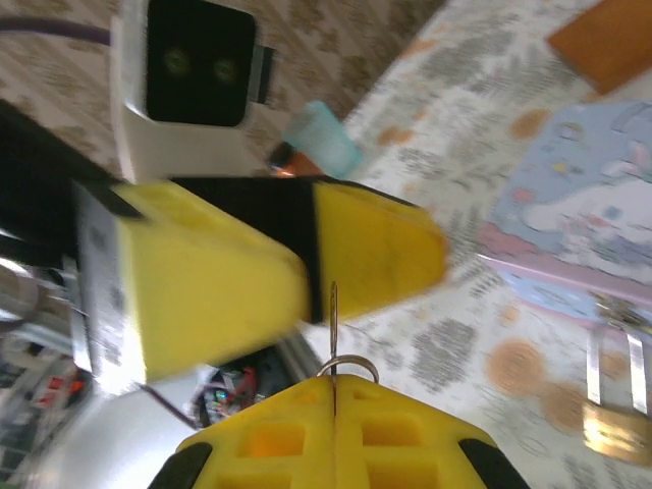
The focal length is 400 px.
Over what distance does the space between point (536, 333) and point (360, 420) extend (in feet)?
0.84

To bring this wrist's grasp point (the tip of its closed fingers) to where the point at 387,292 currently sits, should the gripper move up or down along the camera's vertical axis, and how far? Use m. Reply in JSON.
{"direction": "up", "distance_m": 0.020}

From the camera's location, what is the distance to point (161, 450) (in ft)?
1.67

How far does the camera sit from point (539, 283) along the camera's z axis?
0.787 ft

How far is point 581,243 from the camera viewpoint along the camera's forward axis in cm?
21.7

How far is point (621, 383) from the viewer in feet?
0.76

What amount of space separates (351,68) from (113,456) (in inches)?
29.94

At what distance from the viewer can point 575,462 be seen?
0.741 feet

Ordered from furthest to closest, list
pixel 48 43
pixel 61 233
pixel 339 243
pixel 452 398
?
1. pixel 48 43
2. pixel 452 398
3. pixel 61 233
4. pixel 339 243

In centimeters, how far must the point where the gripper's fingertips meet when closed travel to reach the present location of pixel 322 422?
2.5

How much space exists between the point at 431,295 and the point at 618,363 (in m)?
0.15

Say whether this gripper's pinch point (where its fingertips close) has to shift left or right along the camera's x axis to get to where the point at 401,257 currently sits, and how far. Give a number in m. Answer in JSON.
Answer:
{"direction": "right", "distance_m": 0.022}

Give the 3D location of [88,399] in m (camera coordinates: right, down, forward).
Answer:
(-0.470, 0.304, 0.767)

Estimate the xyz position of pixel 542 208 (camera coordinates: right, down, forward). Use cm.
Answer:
(13.3, -2.2, 24.6)

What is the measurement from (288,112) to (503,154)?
44.1 centimetres

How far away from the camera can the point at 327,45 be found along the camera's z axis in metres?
0.72

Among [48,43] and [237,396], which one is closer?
[237,396]

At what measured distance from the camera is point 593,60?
366 millimetres

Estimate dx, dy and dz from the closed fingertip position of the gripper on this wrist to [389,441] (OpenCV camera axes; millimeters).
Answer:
(10, 1, -20)

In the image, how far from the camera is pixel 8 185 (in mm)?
161

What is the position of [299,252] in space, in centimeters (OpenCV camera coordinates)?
(-1.2, 0.3, 16.4)

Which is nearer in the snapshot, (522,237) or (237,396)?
(522,237)

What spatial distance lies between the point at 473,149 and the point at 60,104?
57.4 cm

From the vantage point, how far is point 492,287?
0.32 meters

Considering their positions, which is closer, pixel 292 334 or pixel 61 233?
pixel 61 233

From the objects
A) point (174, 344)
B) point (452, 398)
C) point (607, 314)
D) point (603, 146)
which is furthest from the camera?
point (452, 398)

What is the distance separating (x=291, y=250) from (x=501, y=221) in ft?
0.53
